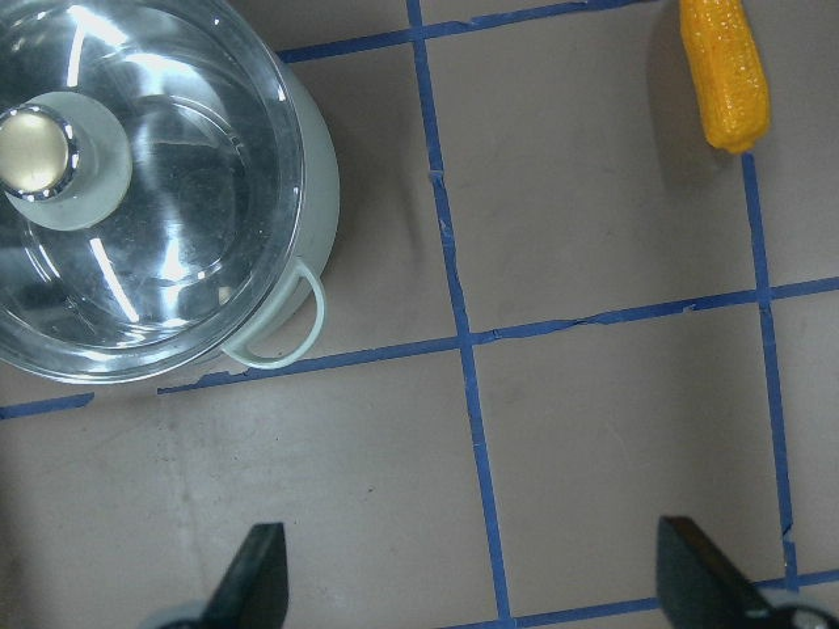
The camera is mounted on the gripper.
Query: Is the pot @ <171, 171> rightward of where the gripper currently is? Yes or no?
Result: No
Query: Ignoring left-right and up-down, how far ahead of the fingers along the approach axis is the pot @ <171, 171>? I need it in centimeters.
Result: Approx. 26 centimeters
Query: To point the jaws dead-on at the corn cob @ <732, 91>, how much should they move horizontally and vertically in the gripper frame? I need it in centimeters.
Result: Right 20 centimeters, up 19 centimeters
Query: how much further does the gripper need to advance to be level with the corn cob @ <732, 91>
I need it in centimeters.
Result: Approx. 28 centimeters
